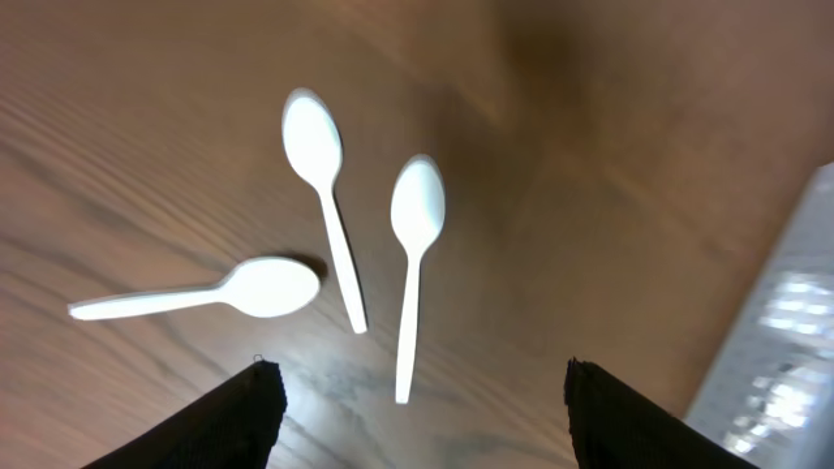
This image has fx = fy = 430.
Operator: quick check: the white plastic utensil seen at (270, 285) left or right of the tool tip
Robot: left
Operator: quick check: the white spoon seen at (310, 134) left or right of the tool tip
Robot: left
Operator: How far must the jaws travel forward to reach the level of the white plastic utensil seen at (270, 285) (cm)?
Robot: 16.8 cm
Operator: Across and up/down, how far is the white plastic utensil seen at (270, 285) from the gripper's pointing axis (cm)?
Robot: 10.0 cm left, 8.3 cm down
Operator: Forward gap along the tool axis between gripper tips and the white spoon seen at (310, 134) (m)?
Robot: 0.223 m
